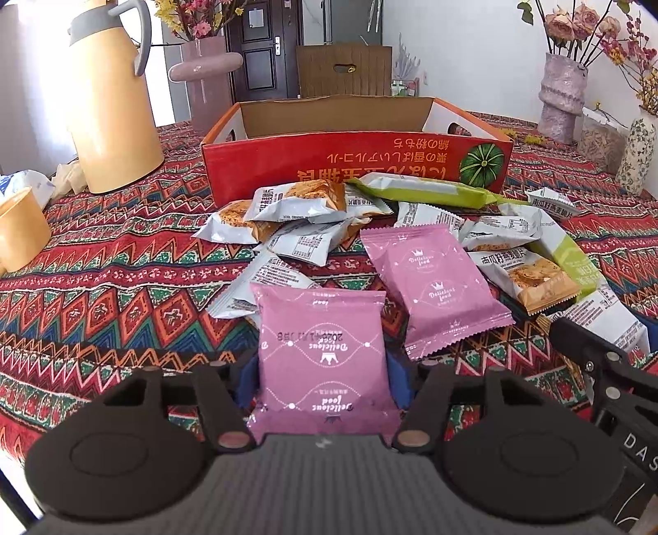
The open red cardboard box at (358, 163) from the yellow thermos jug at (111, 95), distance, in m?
The distance of the open red cardboard box at (358, 163) from the yellow thermos jug at (111, 95) is about 0.347 m.

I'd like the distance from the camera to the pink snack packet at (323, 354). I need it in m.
The picture puts the pink snack packet at (323, 354) at a depth of 0.130 m.

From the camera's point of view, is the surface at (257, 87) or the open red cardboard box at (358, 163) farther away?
As for the open red cardboard box at (358, 163) and the surface at (257, 87), the farther away is the surface at (257, 87).

